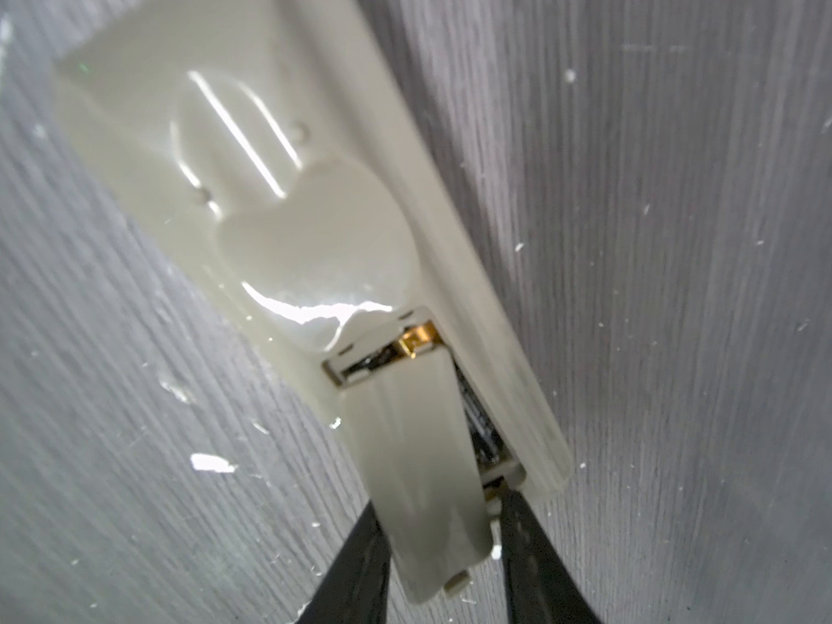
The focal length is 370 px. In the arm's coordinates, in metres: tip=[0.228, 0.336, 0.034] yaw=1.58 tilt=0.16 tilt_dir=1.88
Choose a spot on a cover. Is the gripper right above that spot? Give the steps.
Cover: at (419, 467)
Where the gripper would land: (444, 509)
Offset right in the picture ≈ -0.007 m
Offset up in the picture ≈ 0.022 m
Picture right, in the arm's axes = (cos(yaw), sin(yaw)) = (cos(1.58), sin(1.58)) = (-0.009, 1.000)
Picture up, in the arm's axes = (-sin(yaw), cos(yaw)) = (-1.000, -0.009)
Move = offset right × picture right + offset up × picture up = -0.007 × (-0.009, 1.000) + 0.022 × (-1.000, -0.009) = (-0.022, -0.007) m
Target = tip + move = (0.228, 0.336) + (-0.022, -0.007) = (0.206, 0.329) m
Length of the move = √((-0.022)² + (-0.007)²) = 0.023 m
Lined up (within 0.02 m)? 0.023 ≥ 0.02, so no
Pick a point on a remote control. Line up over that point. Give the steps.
Remote control: at (301, 194)
Where the gripper would land: (444, 509)
Offset right in the picture ≈ -0.023 m
Offset up in the picture ≈ 0.075 m
Picture right, in the arm's axes = (cos(yaw), sin(yaw)) = (cos(1.58), sin(1.58)) = (-0.009, 1.000)
Picture up, in the arm's axes = (-sin(yaw), cos(yaw)) = (-1.000, -0.009)
Move = offset right × picture right + offset up × picture up = -0.023 × (-0.009, 1.000) + 0.075 × (-1.000, -0.009) = (-0.075, -0.024) m
Target = tip + move = (0.228, 0.336) + (-0.075, -0.024) = (0.153, 0.312) m
Length of the move = √((-0.075)² + (-0.024)²) = 0.079 m
Lined up already (within 0.02 m)? 0.079 ≥ 0.02, so no
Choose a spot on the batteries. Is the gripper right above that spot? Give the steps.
Batteries: at (478, 427)
Where the gripper would land: (444, 509)
Offset right in the picture ≈ 0.008 m
Offset up in the picture ≈ 0.024 m
Picture right, in the arm's axes = (cos(yaw), sin(yaw)) = (cos(1.58), sin(1.58)) = (-0.009, 1.000)
Picture up, in the arm's axes = (-sin(yaw), cos(yaw)) = (-1.000, -0.009)
Move = offset right × picture right + offset up × picture up = 0.008 × (-0.009, 1.000) + 0.024 × (-1.000, -0.009) = (-0.024, 0.008) m
Target = tip + move = (0.228, 0.336) + (-0.024, 0.008) = (0.204, 0.344) m
Length of the move = √((-0.024)² + 0.008²) = 0.025 m
Lined up (within 0.02 m)? 0.025 ≥ 0.02, so no
